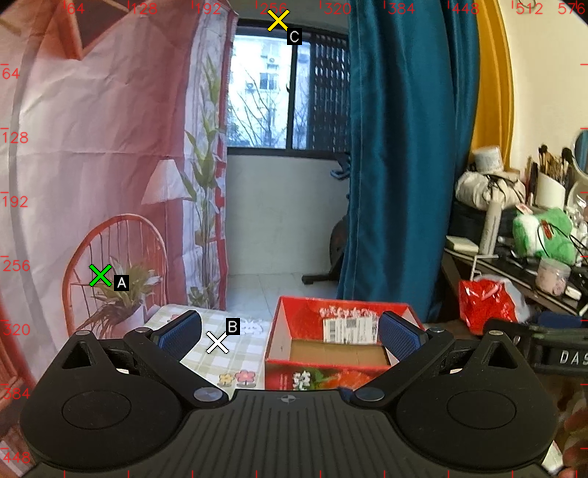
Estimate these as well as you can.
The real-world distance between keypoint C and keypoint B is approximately 2.556 meters.
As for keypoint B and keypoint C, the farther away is keypoint C.
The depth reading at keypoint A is 0.483 meters.
